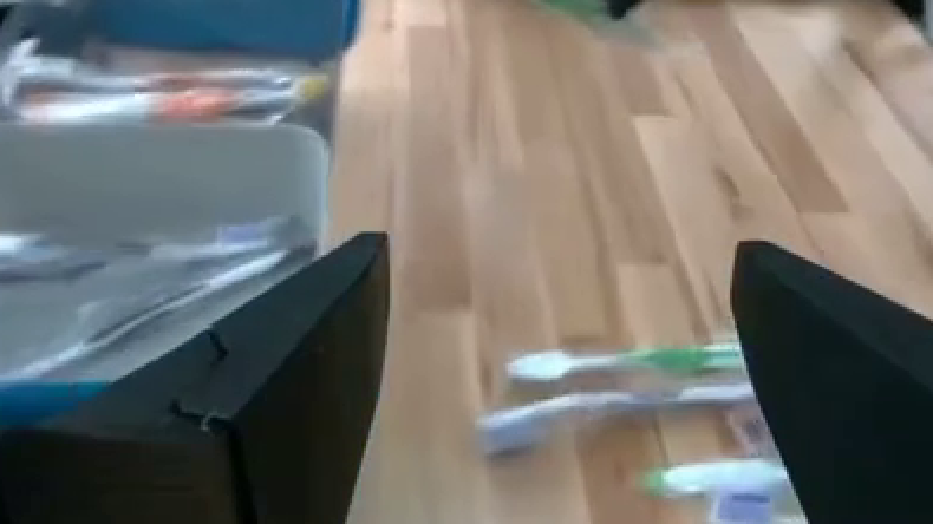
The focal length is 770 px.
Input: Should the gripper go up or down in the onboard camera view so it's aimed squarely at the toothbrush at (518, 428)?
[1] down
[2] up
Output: 1
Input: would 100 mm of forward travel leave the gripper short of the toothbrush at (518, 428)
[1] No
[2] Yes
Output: 2
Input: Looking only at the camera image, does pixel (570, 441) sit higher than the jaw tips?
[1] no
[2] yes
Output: 1
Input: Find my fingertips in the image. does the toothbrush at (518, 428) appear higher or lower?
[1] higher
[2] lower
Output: 2
